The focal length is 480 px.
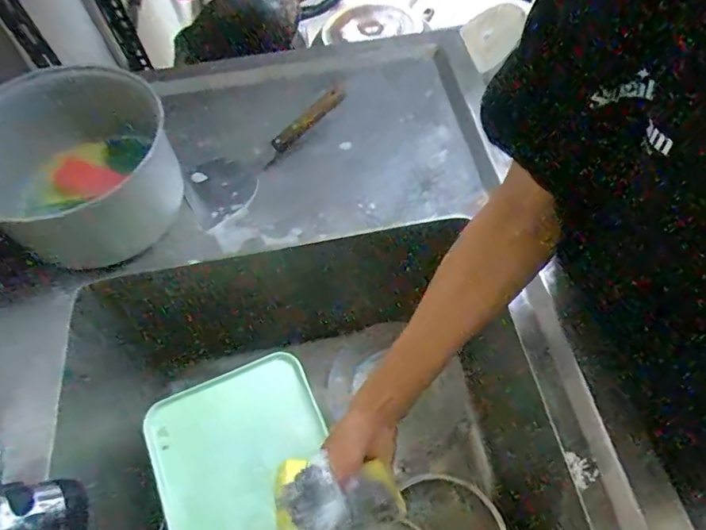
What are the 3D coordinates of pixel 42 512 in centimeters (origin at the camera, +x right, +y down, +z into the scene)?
(-16.9, 13.4, 26.2)

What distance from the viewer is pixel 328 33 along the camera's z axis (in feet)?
3.268

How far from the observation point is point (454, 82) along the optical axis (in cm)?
74.1

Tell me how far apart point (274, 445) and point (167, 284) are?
0.269 metres

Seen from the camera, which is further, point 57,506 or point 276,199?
point 276,199

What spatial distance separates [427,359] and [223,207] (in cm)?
35.3

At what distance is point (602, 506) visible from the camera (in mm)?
438

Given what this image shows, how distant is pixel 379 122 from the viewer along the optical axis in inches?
27.43

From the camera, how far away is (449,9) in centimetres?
135.3

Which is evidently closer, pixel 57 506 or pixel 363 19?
pixel 57 506

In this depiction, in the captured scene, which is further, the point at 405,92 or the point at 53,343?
the point at 405,92

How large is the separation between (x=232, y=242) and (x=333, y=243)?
0.127 m

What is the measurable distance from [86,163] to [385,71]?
442mm

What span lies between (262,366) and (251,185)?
25.5cm

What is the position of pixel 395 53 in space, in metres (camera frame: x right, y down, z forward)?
(0.068, -0.337, 0.770)

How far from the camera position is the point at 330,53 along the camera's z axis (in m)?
0.791

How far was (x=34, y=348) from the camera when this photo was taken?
585 millimetres

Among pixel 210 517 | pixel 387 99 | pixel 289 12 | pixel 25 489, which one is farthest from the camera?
pixel 289 12

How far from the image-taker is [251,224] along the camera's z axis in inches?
24.75

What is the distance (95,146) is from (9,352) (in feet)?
0.878

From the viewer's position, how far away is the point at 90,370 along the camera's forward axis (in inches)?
25.03

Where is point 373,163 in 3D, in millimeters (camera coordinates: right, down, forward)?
(28, -141, 666)

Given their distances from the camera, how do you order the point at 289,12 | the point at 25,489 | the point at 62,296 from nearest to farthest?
the point at 25,489 → the point at 62,296 → the point at 289,12
